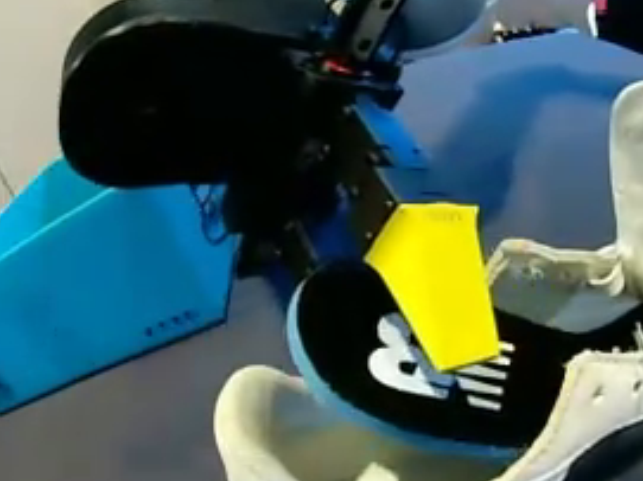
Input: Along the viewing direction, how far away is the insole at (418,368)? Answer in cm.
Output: Looks like 12.4 centimetres.
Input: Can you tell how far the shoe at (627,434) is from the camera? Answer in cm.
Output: 12.0 centimetres.
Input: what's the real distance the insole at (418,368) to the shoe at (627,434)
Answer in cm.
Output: I get 6.9 centimetres.
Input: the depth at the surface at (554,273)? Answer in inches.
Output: Roughly 6.3 inches from the viewpoint.
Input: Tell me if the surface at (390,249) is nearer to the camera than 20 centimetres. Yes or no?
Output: Yes.
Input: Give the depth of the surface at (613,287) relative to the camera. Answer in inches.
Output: Roughly 6.1 inches.
